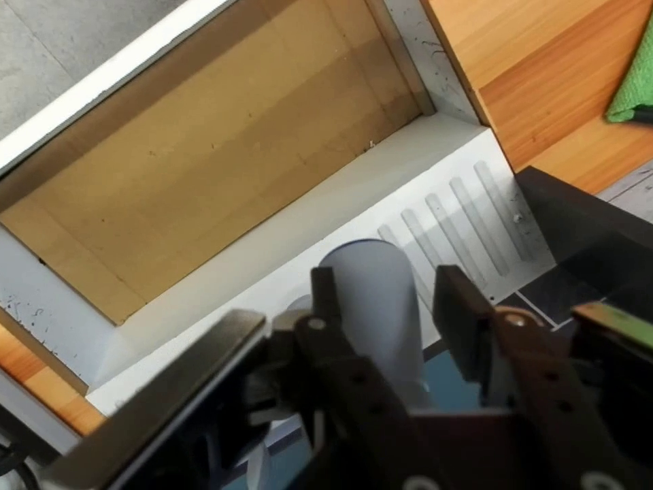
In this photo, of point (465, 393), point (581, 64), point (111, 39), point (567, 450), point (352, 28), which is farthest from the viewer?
point (111, 39)

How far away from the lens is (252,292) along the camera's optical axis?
1.072 feet

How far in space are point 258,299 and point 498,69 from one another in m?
0.204

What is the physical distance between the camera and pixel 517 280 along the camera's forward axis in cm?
35.4

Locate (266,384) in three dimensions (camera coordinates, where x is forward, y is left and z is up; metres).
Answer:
(0.116, 0.014, -0.033)

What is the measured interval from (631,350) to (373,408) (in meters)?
0.067

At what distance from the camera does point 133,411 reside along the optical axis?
92mm

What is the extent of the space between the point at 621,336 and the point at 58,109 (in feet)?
0.954

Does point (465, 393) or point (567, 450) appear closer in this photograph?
point (567, 450)

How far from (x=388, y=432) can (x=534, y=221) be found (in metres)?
0.291

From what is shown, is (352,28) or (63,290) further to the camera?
(63,290)

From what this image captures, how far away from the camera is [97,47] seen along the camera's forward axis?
0.748 meters

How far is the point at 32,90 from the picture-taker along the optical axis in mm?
756

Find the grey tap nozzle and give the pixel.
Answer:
[379,299]

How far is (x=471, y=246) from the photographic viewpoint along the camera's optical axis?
0.339m

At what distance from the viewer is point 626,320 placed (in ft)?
0.424

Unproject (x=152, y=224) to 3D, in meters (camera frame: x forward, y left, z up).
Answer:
(0.389, 0.138, 0.016)

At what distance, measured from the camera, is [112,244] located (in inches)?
15.29
